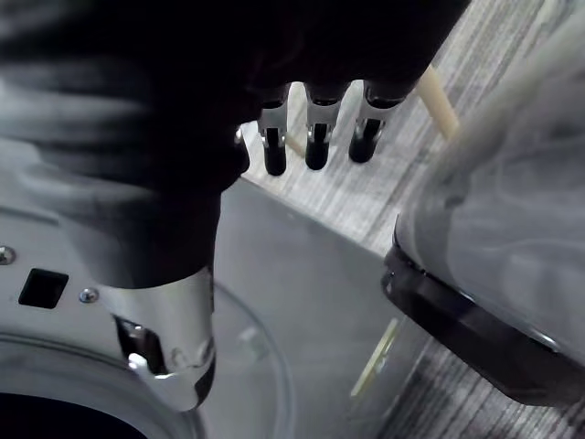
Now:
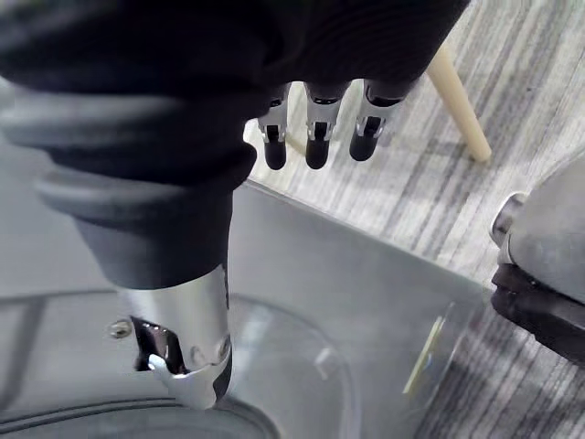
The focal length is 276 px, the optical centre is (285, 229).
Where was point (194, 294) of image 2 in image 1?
on the gripper
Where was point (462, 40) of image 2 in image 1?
[462, 53]
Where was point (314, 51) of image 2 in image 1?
on the gripper
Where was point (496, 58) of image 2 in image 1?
[493, 71]
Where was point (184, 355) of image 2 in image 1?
on the gripper
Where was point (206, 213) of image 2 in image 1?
on the gripper
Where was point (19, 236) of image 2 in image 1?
out of view
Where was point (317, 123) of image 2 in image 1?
on the gripper
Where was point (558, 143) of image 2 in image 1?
hidden
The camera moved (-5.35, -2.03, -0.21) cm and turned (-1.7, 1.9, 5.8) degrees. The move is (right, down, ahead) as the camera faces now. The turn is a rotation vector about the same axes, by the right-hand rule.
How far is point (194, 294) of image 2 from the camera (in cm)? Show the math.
Same point in image 1: it moves with the camera, so can't triangulate
Depth ≈ 5.9 cm
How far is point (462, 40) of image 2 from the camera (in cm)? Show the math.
Same point in image 1: (462, 53)
Lens distortion: small
With the camera's turn undone = (462, 53) rotated by (1.7, -1.9, -5.8) degrees = (434, 28)
Parallax in x = 434 - 462 = -28 px
Pixels from centre = 434 - 285 = 149 px
Depth = (focal length × move right - pixels from centre × move ahead) / parallax = (276 × (-5.35) - 149 × (-0.21)) / (-28) = (-1476.6 - (-31.29)) / (-28) = -1445.31 / (-28) = 51.6 cm
